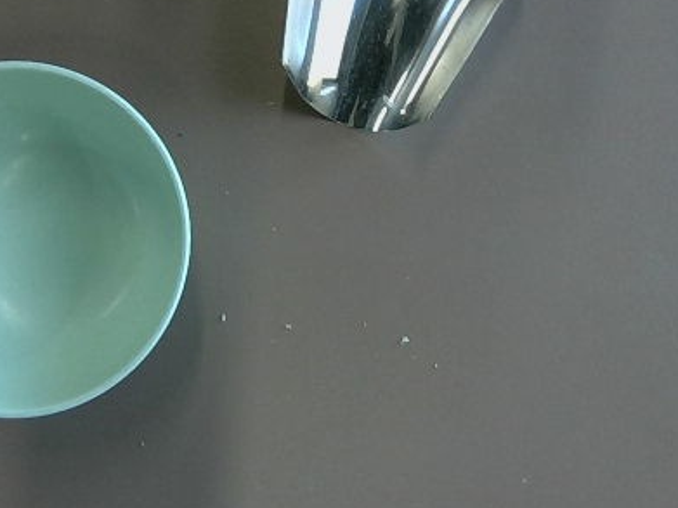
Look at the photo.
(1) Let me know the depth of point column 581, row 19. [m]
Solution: 0.352 m or so.
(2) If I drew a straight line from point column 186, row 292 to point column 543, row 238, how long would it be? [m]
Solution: Roughly 0.160 m.
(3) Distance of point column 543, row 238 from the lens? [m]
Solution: Close to 0.356 m.
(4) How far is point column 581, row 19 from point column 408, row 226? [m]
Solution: Best guess: 0.120 m.
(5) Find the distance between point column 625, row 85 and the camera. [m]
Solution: About 0.353 m.
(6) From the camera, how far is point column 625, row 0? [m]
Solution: Approximately 0.352 m.
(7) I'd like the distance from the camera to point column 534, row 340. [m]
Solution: Close to 0.358 m.
